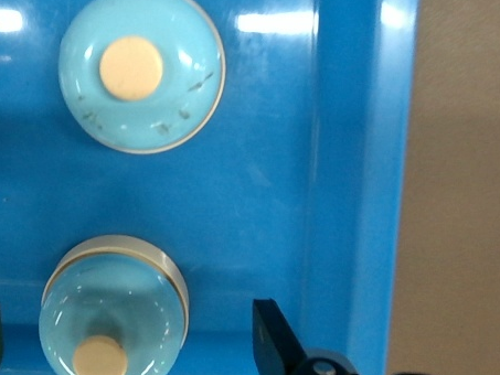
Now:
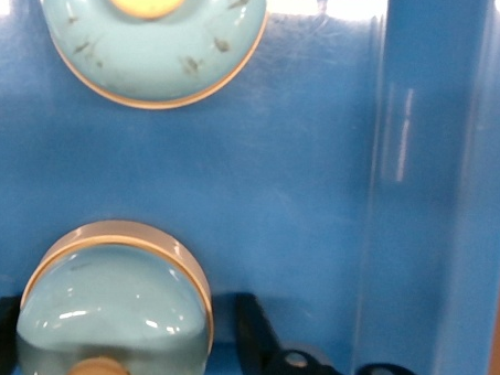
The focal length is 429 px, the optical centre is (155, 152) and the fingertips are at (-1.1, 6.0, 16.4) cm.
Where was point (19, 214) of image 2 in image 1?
[40, 229]
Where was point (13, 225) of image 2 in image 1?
[36, 238]
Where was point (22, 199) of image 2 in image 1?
[43, 218]
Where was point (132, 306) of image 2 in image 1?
[126, 299]
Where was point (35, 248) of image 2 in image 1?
[53, 256]
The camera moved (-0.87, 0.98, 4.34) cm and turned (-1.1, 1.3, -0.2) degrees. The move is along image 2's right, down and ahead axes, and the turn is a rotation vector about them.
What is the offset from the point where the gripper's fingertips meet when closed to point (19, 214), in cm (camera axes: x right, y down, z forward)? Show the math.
Match in image 1: (40, 229)
Lens distortion: small
With the camera's turn undone = (40, 229) rotated by (1.1, -1.3, 0.2) degrees = (30, 221)
Disparity in x = 30 − 19 = 11 px
Pixels from centre = 30 − 155 = -125 px
Depth = (focal length × move right − pixels from centre × move ahead) / disparity = (429 × (-0.87) − (-125) × 4.34) / 11 = (-373.23 − (-542.5)) / 11 = 169.27 / 11 = 15.4 cm
Right of the camera = (x − centre x) × depth / focal length = (19 − 155) × 15.4 / 429 = -4.9 cm
Down from the camera = (y − centre y) × depth / focal length = (214 − 152) × 15.4 / 429 = 2.2 cm
Offset = (right, down, depth) − fingertips = (-4.9, 2.2, 15.4) − (-1.1, 6.0, 16.4) = (-3.8, -3.8, -1.0) cm
Would closing now pinch that exact spot? no
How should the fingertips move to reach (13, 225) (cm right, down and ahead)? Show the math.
Match in image 1: (36, 238)
Lens distortion: small
With the camera's turn undone = (36, 238) rotated by (1.1, -1.3, 0.2) degrees = (26, 230)
Disparity in x = 26 − 13 = 13 px
Pixels from centre = 26 − 155 = -129 px
Depth = (focal length × move right − pixels from centre × move ahead) / disparity = (429 × (-0.87) − (-129) × 4.34) / 13 = (-373.23 − (-559.86)) / 13 = 186.63 / 13 = 14.4 cm
Right of the camera = (x − centre x) × depth / focal length = (13 − 155) × 14.4 / 429 = -4.8 cm
Down from the camera = (y − centre y) × depth / focal length = (225 − 152) × 14.4 / 429 = 2.5 cm
Offset = (right, down, depth) − fingertips = (-4.8, 2.5, 14.4) − (-1.1, 6.0, 16.4) = (-3.7, -3.5, -2.0) cm
Would closing now pinch that exact spot? no
